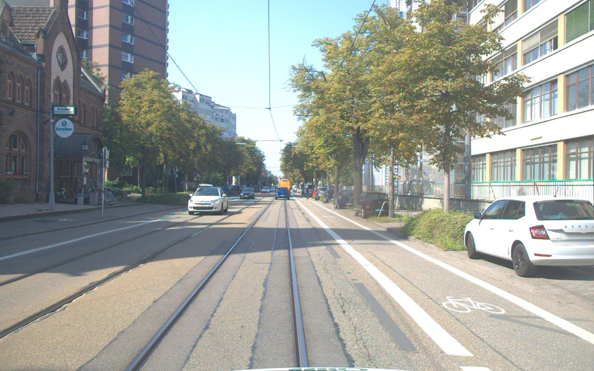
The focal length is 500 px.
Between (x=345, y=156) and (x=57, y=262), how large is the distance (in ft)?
130

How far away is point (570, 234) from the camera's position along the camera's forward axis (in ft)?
29.4

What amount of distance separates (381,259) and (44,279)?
21.9ft

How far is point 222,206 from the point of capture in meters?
28.0

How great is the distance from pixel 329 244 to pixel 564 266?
579cm

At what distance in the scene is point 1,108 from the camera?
26232mm

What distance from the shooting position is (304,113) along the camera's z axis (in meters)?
48.6

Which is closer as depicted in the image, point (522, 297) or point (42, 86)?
point (522, 297)

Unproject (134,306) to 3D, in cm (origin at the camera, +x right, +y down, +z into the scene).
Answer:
(-214, 152, 640)

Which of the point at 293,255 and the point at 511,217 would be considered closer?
the point at 511,217

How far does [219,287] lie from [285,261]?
9.42 ft

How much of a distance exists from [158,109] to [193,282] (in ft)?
116

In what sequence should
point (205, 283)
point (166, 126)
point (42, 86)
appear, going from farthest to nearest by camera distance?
point (166, 126) → point (42, 86) → point (205, 283)

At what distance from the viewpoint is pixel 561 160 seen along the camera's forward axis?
32823 mm

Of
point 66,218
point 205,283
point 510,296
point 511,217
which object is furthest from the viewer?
point 66,218

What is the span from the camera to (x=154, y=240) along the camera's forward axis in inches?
565

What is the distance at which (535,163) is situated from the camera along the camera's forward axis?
37166 mm

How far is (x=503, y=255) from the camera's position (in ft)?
33.8

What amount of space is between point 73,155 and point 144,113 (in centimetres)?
1018

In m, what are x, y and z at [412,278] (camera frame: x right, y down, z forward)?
(1.95, 1.60, 8.76)

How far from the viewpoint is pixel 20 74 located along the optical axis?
92.0 feet

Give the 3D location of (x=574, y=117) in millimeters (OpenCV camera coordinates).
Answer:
(17086, -3897, 31280)
